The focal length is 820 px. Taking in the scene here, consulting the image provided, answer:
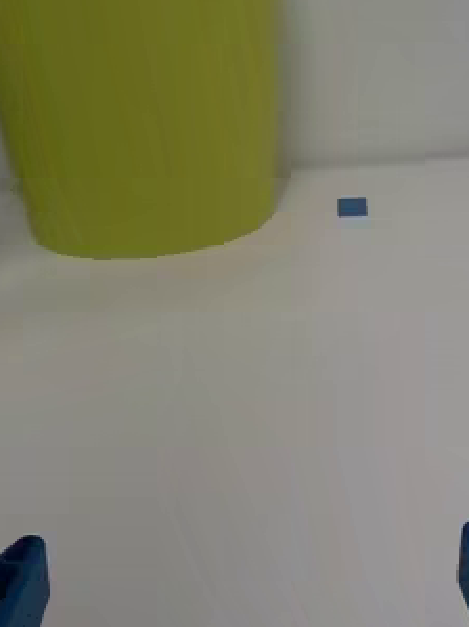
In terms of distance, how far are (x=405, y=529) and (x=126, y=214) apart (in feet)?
0.896

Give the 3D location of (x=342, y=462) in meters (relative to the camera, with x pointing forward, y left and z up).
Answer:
(0.272, -0.036, -0.049)

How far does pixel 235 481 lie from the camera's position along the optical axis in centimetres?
26.7

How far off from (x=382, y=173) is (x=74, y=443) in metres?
0.369

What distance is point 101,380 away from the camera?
33.8cm

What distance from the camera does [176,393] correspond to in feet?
1.062

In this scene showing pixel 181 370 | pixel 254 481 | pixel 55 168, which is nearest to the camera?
pixel 254 481

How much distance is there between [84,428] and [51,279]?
165 mm

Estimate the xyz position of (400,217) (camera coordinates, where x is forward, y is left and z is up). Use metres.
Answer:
(0.499, -0.101, 0.059)

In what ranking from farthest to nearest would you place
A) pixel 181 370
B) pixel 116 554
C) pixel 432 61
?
pixel 432 61 > pixel 181 370 > pixel 116 554

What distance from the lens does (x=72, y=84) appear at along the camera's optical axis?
0.427 m

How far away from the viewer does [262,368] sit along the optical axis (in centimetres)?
33.5

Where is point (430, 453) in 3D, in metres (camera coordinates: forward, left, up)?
(0.271, -0.065, -0.047)

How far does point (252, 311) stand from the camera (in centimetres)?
39.0

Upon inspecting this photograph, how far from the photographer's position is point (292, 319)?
0.376 meters

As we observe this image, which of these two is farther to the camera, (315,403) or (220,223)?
(220,223)

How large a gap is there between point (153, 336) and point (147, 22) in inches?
6.33

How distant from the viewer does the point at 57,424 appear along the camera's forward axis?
310 millimetres

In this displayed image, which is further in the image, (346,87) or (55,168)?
(346,87)

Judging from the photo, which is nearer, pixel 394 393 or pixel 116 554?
pixel 116 554

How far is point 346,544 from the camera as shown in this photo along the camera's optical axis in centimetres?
23.5

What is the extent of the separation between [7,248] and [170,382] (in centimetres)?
22.2

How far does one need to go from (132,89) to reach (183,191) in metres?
0.062
